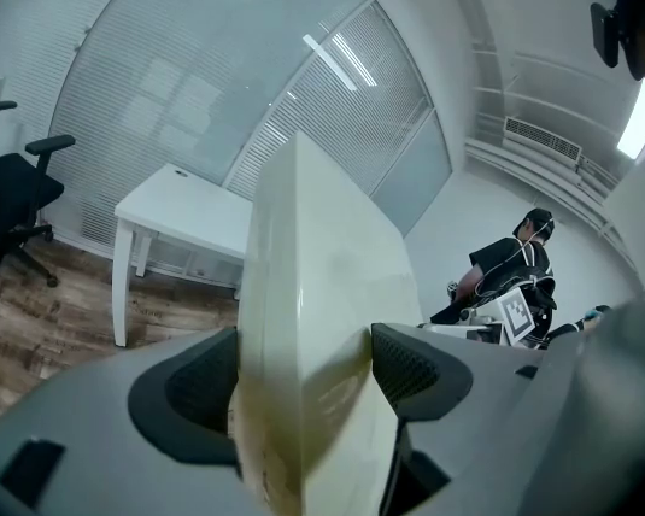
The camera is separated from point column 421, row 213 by 6.9 ft.
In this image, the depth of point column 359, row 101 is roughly 3.0 ft.
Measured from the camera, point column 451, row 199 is 6.4 ft away.
